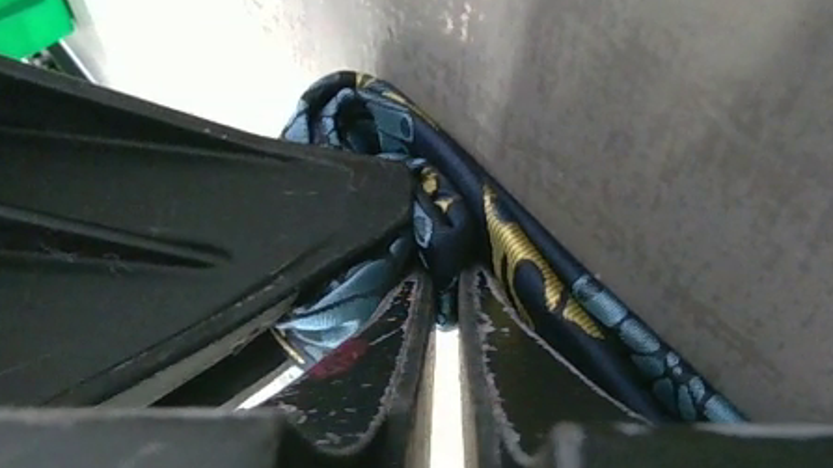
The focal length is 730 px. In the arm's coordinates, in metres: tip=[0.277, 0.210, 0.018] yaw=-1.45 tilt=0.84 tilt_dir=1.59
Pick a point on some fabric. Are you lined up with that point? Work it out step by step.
Fabric: at (470, 220)
Spot straight below the gripper: (476, 255)
Offset right in the picture ≈ 0.006 m
Offset up in the picture ≈ 0.021 m
Picture right, in the arm's axes = (cos(yaw), sin(yaw)) = (cos(-1.45), sin(-1.45)) = (0.121, -0.993)
Picture up, in the arm's axes = (-sin(yaw), cos(yaw)) = (0.993, 0.121)
Move = offset right × picture right + offset up × picture up = 0.006 × (0.121, -0.993) + 0.021 × (0.993, 0.121) = (0.022, -0.003) m
New position = tip + move = (0.277, 0.210) + (0.022, -0.003) = (0.299, 0.207) m
Distance to move = √(0.022² + (-0.003)²) = 0.022 m
Lined up (within 0.02 m)? 0.022 ≥ 0.02, so no
